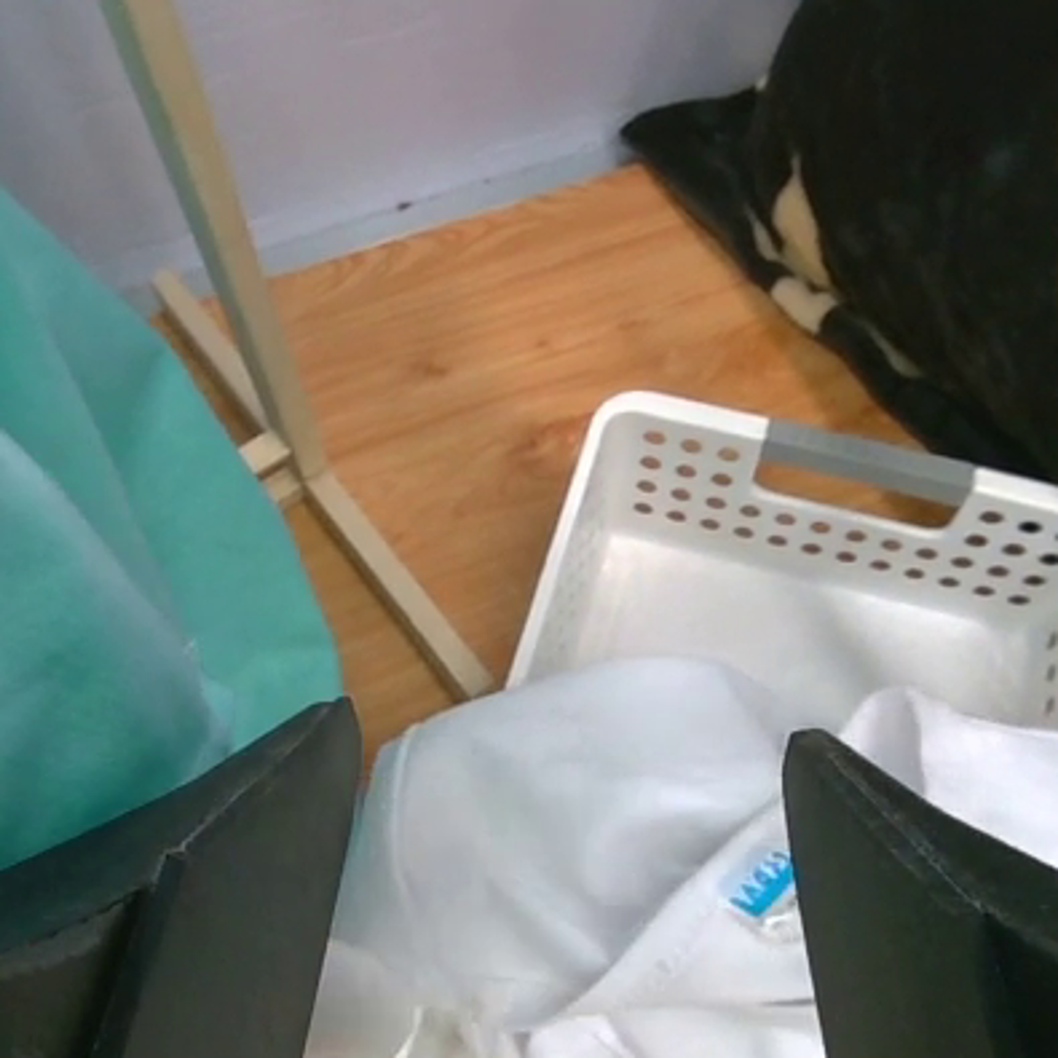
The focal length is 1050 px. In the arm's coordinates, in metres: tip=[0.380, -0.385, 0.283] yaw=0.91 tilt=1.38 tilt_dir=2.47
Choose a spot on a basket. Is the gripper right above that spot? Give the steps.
Basket: pixel (1005, 606)
Spot straight below the gripper: (557, 954)
Offset right in the picture ≈ 0.186 m
Offset up in the picture ≈ 0.165 m
Picture right, in the arm's axes = (cos(yaw), sin(yaw)) = (cos(0.91), sin(0.91)) = (0.614, 0.790)
Picture up, in the arm's axes = (-sin(yaw), cos(yaw)) = (-0.790, 0.614)
Move = offset right × picture right + offset up × picture up = 0.186 × (0.614, 0.790) + 0.165 × (-0.790, 0.614) = (-0.016, 0.248) m
Target = tip + move = (0.380, -0.385) + (-0.016, 0.248) = (0.364, -0.137) m
Distance to move = √((-0.016)² + 0.248²) = 0.249 m
Lined up (within 0.02 m)? 0.249 ≥ 0.02, so no
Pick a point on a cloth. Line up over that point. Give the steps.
Cloth: pixel (606, 799)
Spot straight below the gripper: (557, 954)
Offset right in the picture ≈ 0.013 m
Offset up in the picture ≈ 0.043 m
Picture right, in the arm's axes = (cos(yaw), sin(yaw)) = (cos(0.91), sin(0.91)) = (0.614, 0.790)
Picture up, in the arm's axes = (-sin(yaw), cos(yaw)) = (-0.790, 0.614)
Move = offset right × picture right + offset up × picture up = 0.013 × (0.614, 0.790) + 0.043 × (-0.790, 0.614) = (-0.026, 0.037) m
Target = tip + move = (0.380, -0.385) + (-0.026, 0.037) = (0.354, -0.348) m
Distance to move = √((-0.026)² + 0.037²) = 0.045 m
Already lined up (within 0.02 m)? 0.045 ≥ 0.02, so no
